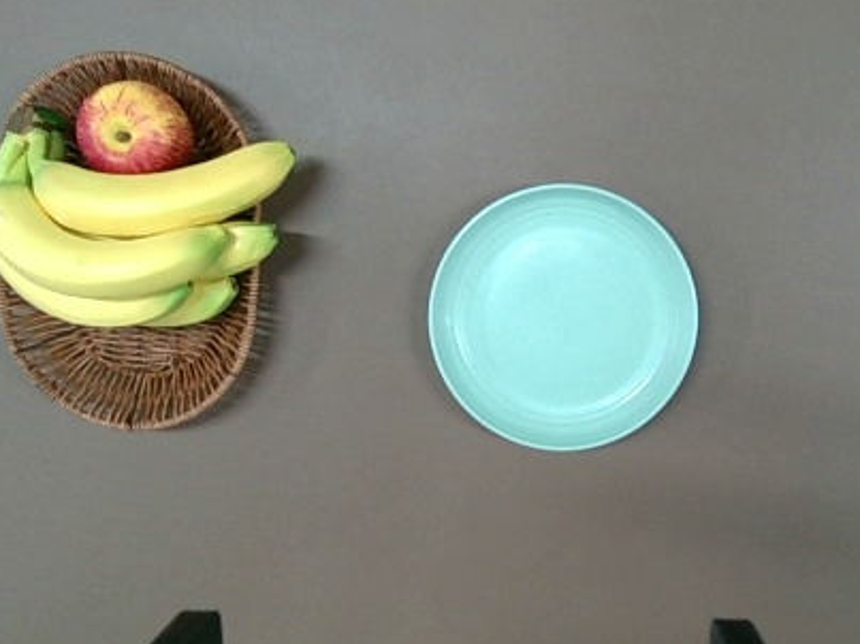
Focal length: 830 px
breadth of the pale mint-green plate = 20.0 centimeters.
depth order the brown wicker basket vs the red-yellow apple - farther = The brown wicker basket.
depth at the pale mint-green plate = 63.3 centimeters.
